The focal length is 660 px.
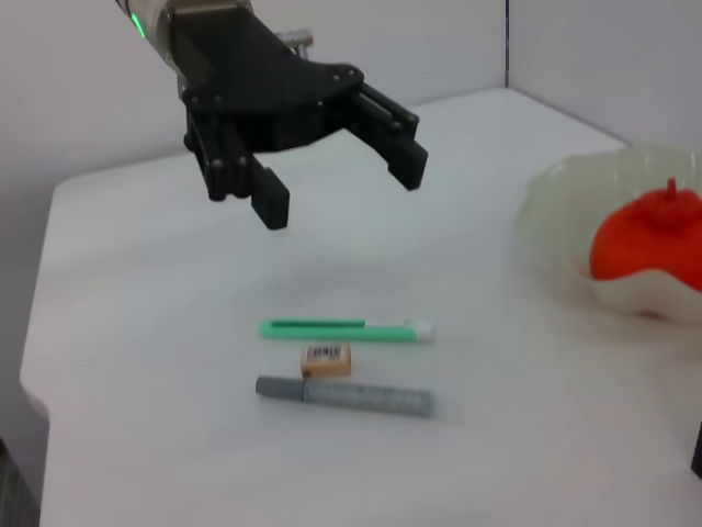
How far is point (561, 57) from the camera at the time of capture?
78.1 centimetres

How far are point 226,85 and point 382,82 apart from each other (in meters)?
0.577

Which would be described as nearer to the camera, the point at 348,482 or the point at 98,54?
the point at 348,482

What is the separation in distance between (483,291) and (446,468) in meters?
0.173

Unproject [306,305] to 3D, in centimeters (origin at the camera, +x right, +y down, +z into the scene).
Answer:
(-4.0, 3.2, 51.1)

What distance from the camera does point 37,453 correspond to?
982 millimetres

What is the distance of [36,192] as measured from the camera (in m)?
0.801

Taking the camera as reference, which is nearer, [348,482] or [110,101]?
[348,482]

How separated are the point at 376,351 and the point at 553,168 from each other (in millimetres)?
217

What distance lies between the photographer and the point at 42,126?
0.767 metres

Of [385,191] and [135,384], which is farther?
[385,191]

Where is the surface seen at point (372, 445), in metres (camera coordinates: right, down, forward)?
(0.008, 0.103, 0.381)

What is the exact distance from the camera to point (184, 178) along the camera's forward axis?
2.493 feet

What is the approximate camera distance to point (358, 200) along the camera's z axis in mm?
664

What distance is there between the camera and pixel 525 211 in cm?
49.6

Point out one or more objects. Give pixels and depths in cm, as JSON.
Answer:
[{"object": "eraser", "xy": [326, 356], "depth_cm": 43.6}, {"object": "knife", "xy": [346, 327], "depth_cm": 47.2}, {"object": "glue stick", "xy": [346, 396], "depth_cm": 40.3}]

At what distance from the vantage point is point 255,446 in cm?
39.1

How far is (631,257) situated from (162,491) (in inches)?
12.81
